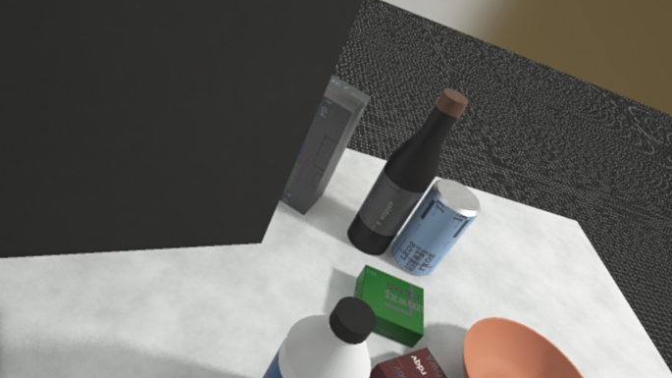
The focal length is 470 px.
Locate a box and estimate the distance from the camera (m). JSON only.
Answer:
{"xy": [392, 305], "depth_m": 0.539}

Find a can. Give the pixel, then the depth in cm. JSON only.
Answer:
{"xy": [435, 227], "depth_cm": 59.0}

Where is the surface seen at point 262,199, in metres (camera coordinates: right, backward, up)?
(-0.051, -0.328, -0.008)

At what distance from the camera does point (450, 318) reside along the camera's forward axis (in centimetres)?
60.3

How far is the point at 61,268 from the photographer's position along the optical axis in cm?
44.2

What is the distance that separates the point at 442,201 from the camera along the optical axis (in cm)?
57.5

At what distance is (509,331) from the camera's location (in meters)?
0.57

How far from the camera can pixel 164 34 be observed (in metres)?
0.22

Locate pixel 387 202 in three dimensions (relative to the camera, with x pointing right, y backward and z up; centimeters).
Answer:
(6.2, -58.5, -1.7)

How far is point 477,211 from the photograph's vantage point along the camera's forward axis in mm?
584

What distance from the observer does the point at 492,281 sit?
2.288ft

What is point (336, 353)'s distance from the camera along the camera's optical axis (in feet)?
1.05
